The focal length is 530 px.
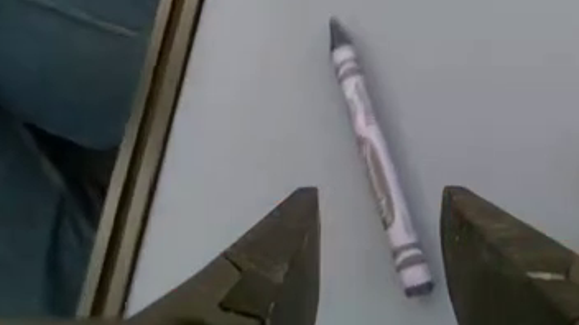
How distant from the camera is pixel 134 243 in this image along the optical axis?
20.2 cm

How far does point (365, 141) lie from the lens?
0.17 m

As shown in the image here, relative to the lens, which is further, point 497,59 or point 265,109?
point 265,109

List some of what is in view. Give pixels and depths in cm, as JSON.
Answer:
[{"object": "grey crayon", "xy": [377, 163], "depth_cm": 16.3}]

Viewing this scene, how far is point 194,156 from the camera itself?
0.649 ft

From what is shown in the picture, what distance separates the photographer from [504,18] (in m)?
0.16

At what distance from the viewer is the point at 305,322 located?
0.274 ft

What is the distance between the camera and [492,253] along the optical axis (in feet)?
0.26

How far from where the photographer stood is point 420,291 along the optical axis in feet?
0.50

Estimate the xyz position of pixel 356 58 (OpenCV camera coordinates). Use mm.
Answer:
(22, -35, 174)

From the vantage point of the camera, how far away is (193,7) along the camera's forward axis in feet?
0.69

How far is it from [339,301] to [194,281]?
0.336 feet

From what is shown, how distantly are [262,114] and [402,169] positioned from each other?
0.05m

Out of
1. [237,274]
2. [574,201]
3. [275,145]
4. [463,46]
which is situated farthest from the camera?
[275,145]

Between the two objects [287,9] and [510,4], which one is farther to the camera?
[287,9]

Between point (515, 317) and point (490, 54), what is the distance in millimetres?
102

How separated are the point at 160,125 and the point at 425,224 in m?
0.11

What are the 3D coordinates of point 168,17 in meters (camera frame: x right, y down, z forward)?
(-0.048, -0.058, 0.212)
